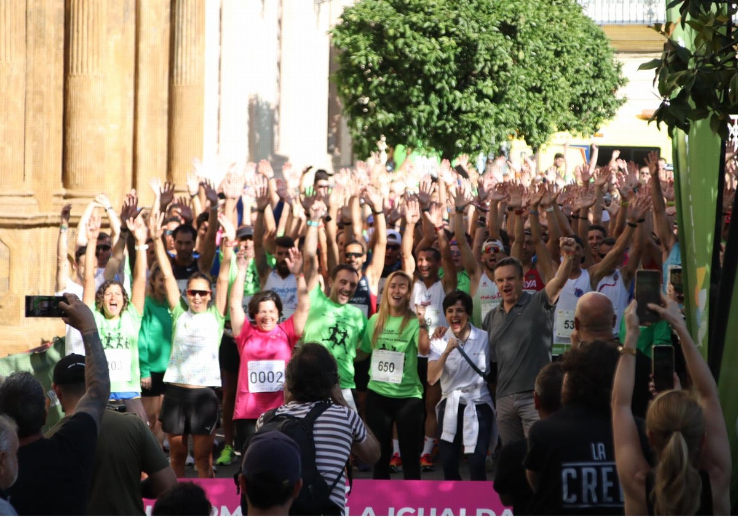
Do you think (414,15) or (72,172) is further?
(414,15)

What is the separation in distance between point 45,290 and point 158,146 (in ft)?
18.4

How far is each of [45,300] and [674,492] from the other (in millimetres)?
3306

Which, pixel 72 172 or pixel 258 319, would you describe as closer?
pixel 258 319

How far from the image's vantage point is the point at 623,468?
7.63 metres

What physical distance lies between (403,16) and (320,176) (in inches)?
713

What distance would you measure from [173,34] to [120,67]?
3.84m

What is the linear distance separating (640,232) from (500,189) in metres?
3.80

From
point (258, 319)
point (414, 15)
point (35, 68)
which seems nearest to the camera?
point (258, 319)

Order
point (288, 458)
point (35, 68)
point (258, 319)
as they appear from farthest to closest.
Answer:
point (35, 68), point (258, 319), point (288, 458)

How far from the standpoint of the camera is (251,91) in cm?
4446

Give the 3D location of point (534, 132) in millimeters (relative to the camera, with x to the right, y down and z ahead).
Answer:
(3710, -2815, 46996)

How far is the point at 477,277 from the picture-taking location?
1769cm

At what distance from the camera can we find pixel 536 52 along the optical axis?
4871 centimetres

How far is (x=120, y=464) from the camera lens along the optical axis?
9045 mm

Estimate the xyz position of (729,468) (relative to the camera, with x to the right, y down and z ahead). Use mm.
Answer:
(1364, 792, 7941)

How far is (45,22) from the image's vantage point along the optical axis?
87.1 feet

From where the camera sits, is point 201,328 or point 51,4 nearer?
point 201,328

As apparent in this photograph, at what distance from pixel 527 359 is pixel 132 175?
16.7 m

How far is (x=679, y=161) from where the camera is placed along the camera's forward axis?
12.5 meters

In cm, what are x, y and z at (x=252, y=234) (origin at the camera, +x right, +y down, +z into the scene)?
(-107, -22, 1932)

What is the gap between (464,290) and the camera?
1776 centimetres

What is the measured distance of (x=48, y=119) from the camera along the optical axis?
26782mm
